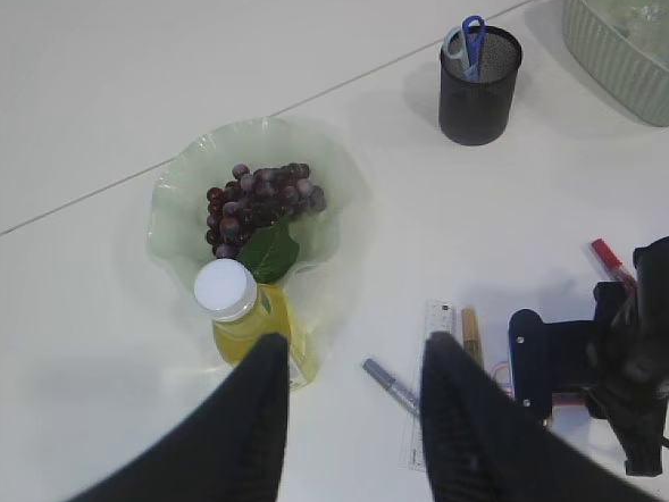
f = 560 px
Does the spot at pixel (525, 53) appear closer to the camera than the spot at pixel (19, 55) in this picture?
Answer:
Yep
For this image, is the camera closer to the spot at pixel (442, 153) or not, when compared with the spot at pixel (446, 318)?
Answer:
Nope
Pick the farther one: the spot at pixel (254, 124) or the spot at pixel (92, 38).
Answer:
spot at pixel (92, 38)
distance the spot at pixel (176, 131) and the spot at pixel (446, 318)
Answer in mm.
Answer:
415
